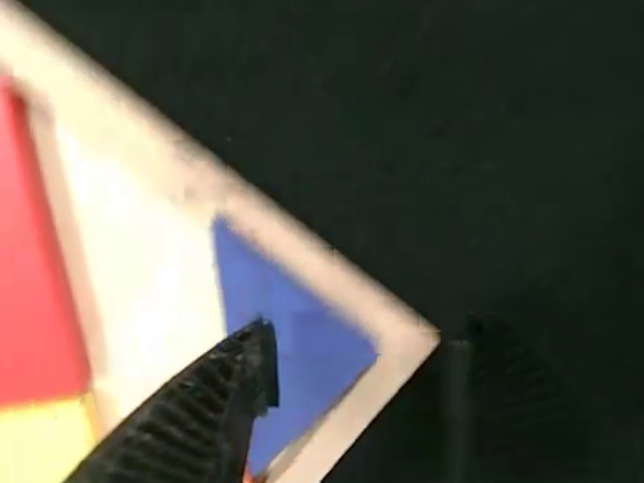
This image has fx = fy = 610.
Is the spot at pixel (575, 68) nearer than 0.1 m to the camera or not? No
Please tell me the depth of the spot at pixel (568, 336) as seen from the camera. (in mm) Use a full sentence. In camera coordinates, the spot at pixel (568, 336) has a depth of 157 mm.
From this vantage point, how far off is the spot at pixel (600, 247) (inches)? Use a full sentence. The estimated depth of the spot at pixel (600, 247) from the camera is 6.0 in.
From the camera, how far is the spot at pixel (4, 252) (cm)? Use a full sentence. From where the picture was taken, the spot at pixel (4, 252) is about 13.3 cm away.
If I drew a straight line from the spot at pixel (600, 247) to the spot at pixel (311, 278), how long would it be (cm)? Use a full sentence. The distance separating the spot at pixel (600, 247) and the spot at pixel (311, 278) is roughly 7.3 cm.
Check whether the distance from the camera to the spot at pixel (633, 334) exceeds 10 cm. Yes
